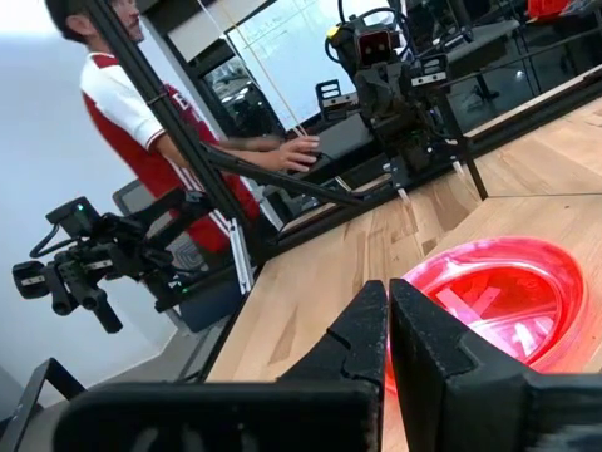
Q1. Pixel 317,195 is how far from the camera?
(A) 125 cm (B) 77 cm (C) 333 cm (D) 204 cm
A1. B

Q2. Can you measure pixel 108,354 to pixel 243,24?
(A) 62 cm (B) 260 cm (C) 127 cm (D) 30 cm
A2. B

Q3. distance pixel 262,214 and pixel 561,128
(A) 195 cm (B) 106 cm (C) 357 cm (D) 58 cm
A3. D

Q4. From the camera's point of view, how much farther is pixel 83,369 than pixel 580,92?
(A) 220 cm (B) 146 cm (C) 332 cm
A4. A

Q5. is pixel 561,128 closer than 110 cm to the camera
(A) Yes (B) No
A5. A

